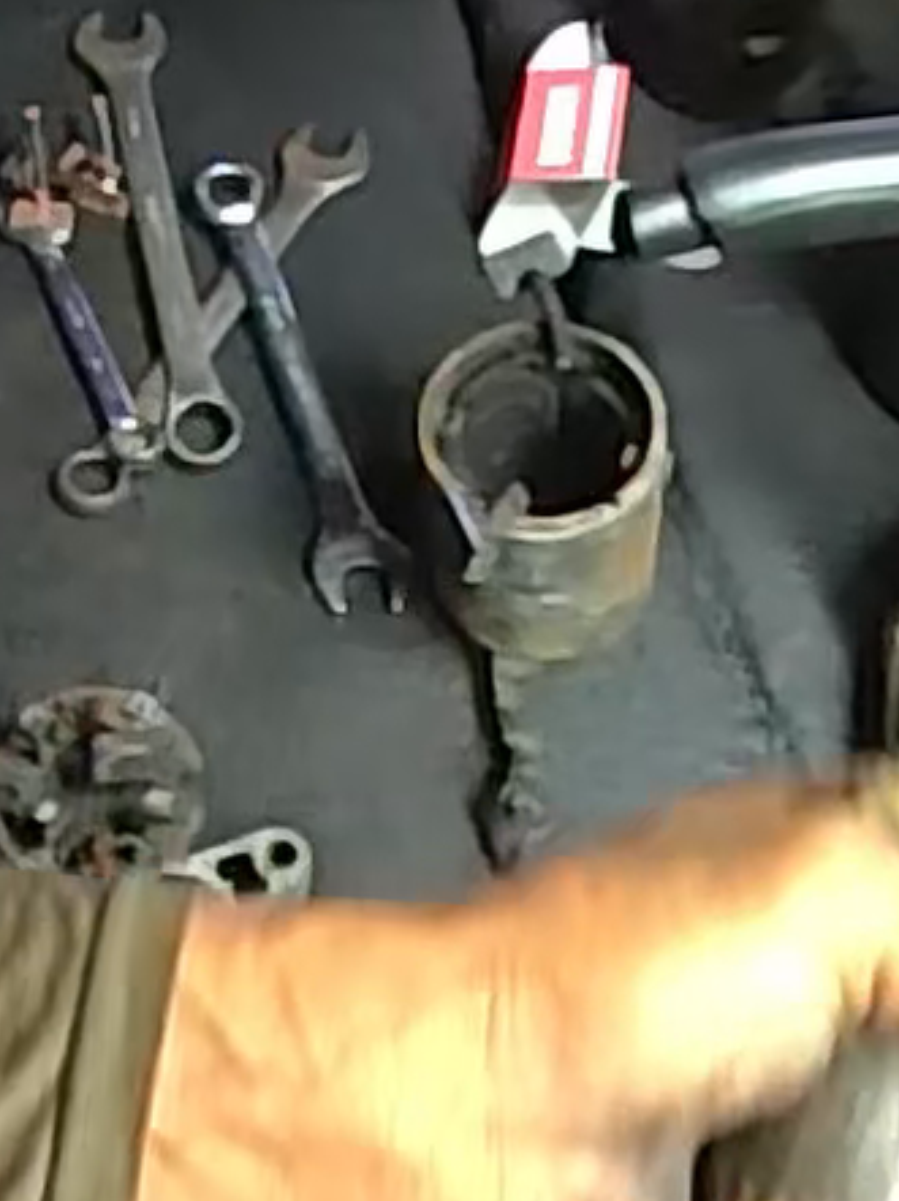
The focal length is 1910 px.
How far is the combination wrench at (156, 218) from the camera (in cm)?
76.4
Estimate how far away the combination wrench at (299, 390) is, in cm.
72.8
